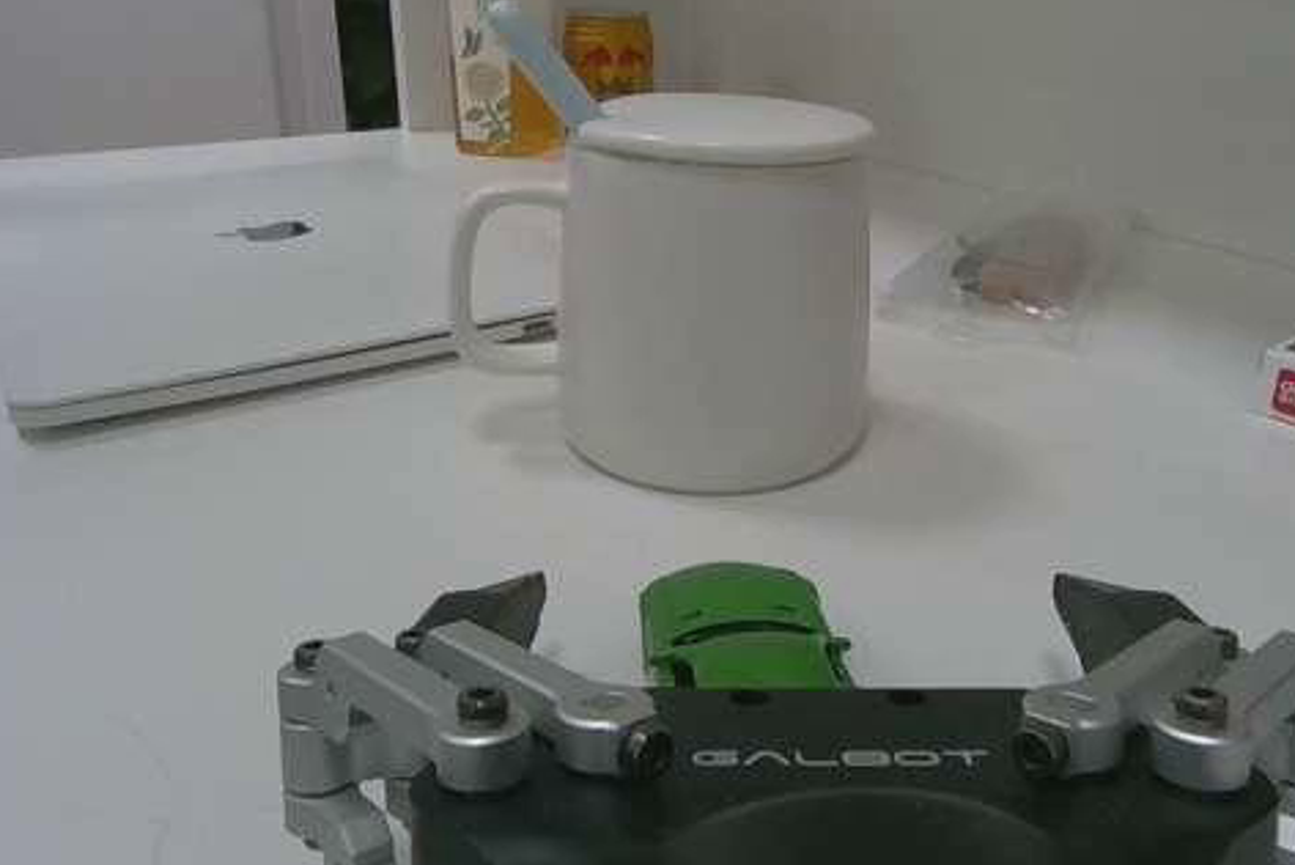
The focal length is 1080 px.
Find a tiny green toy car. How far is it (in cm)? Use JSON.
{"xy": [742, 630], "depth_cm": 20.2}
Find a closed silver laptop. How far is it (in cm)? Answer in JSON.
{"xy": [218, 270], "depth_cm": 43.6}
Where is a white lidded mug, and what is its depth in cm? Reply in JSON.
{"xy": [714, 295], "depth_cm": 27.7}
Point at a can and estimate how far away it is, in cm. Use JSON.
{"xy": [604, 53], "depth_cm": 74.4}
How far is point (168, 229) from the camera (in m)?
0.491
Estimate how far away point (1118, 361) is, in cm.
40.1
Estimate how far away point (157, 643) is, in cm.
22.4
